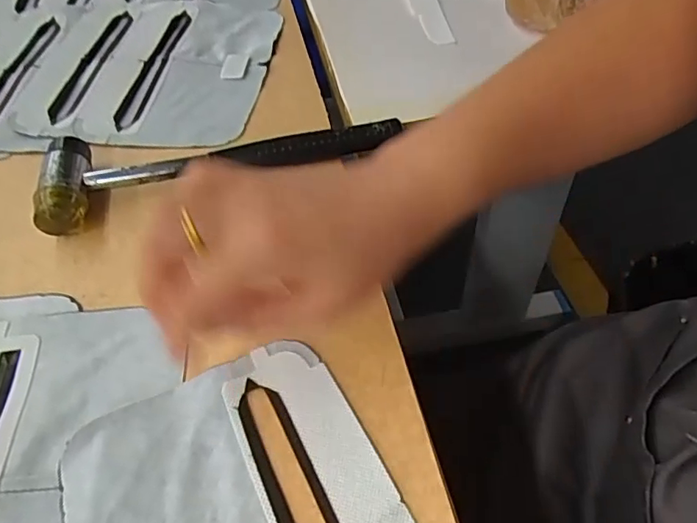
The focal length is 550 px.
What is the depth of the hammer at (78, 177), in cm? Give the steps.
Edges: (44, 155), (400, 132)
True size parallel to the image plane ~ 23.8 cm
Size in pixels = sqrt((400 - 44)**2 + (155 - 132)**2) = 357 px
Distance from the camera = focal length * true size / size in pixels = 550 * 23.8 / 357 = 36.7 cm
